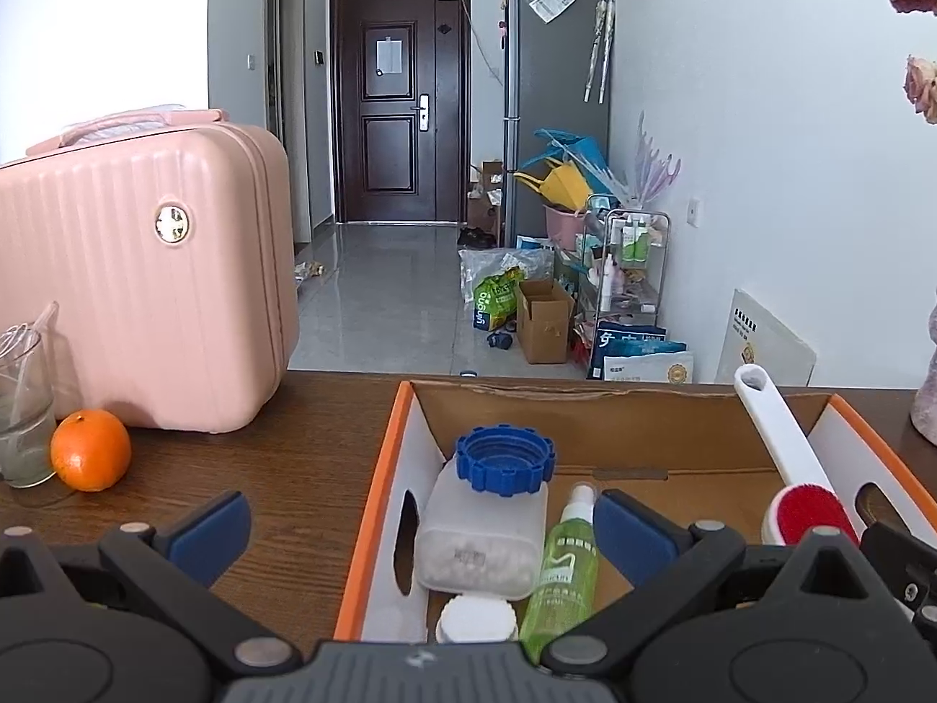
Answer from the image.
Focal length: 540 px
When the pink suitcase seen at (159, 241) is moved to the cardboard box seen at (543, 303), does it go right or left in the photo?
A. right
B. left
A

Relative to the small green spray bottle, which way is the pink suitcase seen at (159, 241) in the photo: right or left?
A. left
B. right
A

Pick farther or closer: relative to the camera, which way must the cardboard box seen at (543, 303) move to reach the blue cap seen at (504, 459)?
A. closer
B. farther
A

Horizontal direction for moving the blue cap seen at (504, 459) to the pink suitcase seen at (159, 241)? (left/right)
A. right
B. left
B

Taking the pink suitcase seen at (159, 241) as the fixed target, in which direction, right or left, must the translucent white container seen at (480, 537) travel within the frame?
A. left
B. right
A

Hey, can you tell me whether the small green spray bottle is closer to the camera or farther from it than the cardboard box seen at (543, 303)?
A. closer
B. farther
A

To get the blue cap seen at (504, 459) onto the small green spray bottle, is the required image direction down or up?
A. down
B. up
A

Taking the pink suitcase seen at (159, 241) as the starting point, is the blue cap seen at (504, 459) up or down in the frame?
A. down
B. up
A

